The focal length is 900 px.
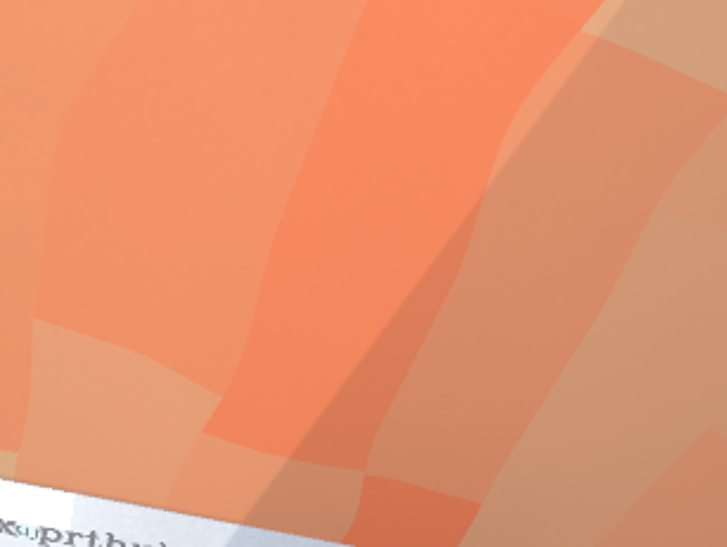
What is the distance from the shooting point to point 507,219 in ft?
0.327

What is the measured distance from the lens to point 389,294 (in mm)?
105

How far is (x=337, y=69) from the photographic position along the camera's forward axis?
0.301 ft

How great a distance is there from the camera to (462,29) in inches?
3.53
